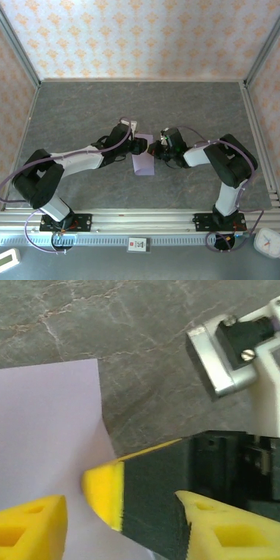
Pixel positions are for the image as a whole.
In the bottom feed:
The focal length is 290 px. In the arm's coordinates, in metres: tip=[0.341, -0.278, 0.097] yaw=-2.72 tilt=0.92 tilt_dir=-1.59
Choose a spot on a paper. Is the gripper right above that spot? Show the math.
Paper: at (23, 437)
Where the gripper would land: (48, 508)
Error right in the image ≈ -0.019 m
Error up in the image ≈ 0.039 m
Image right, in the arm's axes = (cos(yaw), sin(yaw)) = (cos(-2.72), sin(-2.72)) = (-0.912, -0.409)
Image up, in the arm's axes = (-sin(yaw), cos(yaw)) = (0.409, -0.912)
Move = error right × image right + error up × image up = -0.019 × (-0.912, -0.409) + 0.039 × (0.409, -0.912) = (0.033, -0.028) m
Goal = tip + move = (0.341, -0.278) + (0.033, -0.028) = (0.374, -0.306) m
Distance to move = √(0.033² + (-0.028)²) = 0.043 m
Lined up (within 0.02 m)? 0.043 ≥ 0.02, so no
